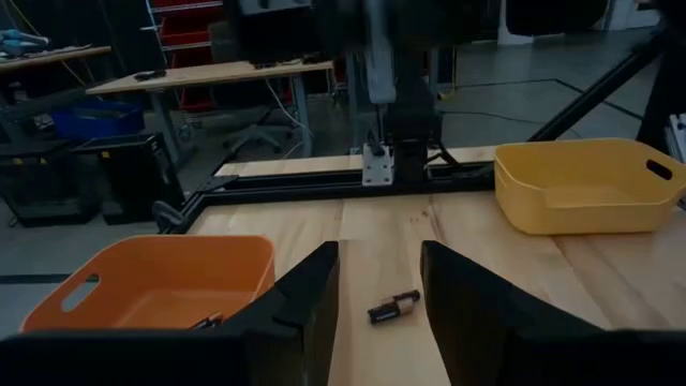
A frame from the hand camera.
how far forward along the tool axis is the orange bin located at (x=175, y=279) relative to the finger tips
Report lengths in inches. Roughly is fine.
10in

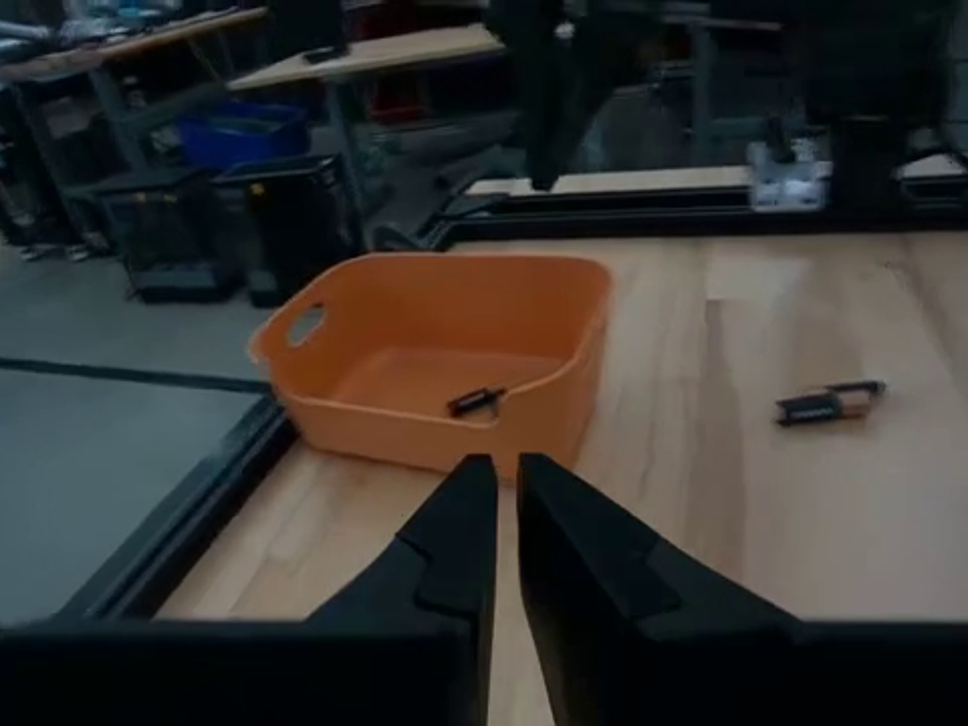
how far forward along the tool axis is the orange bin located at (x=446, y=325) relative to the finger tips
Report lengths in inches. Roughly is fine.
14in

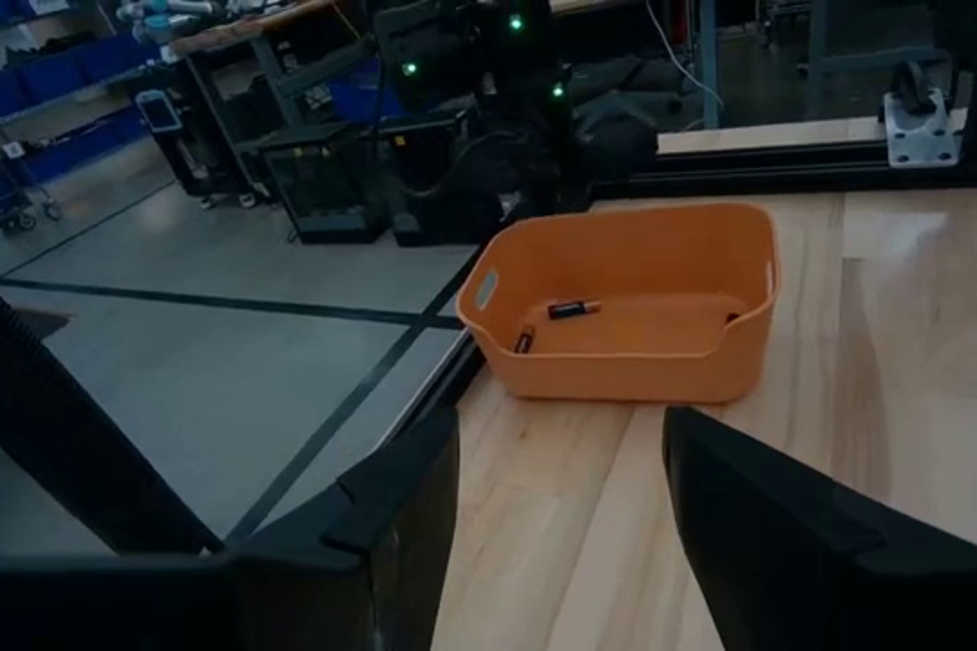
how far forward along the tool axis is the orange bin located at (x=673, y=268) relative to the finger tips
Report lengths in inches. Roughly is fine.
13in

